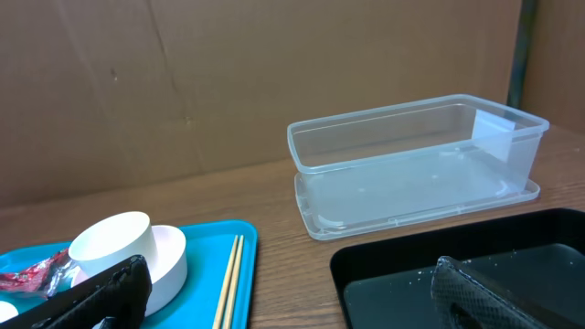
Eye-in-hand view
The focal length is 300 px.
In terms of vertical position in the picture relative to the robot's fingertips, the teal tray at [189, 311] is further down.
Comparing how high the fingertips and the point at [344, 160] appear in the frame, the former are lower.
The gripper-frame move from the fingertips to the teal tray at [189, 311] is 10.8 cm left, 20.3 cm down and 14.9 cm forward.
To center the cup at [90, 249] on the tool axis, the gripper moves 20.7 cm left and 13.6 cm down.
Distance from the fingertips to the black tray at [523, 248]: 34.7 cm.
